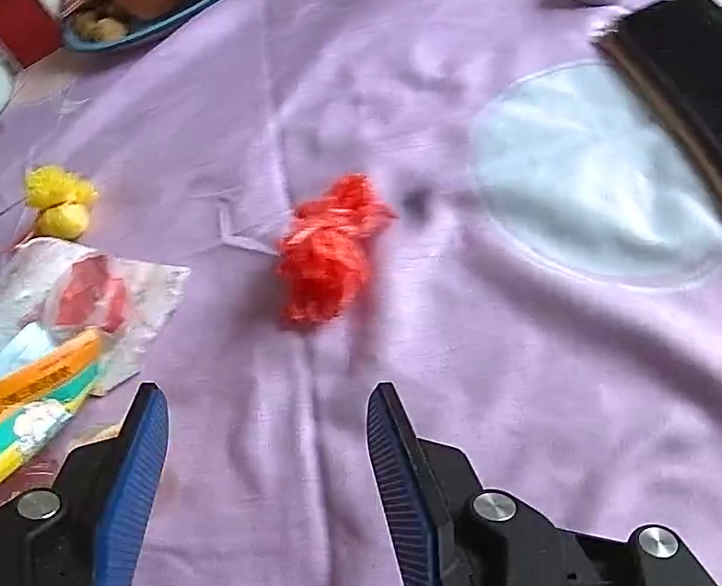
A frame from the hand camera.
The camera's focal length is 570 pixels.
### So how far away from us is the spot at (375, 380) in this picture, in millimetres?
The spot at (375, 380) sits about 249 millimetres away.

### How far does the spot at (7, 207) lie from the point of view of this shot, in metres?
Somewhere near 0.421 metres.

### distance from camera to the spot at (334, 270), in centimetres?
25.5 centimetres or so.

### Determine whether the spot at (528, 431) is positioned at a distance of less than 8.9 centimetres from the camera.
no

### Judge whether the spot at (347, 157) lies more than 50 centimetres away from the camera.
no

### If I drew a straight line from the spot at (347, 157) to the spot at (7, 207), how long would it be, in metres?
Straight line: 0.313 metres.

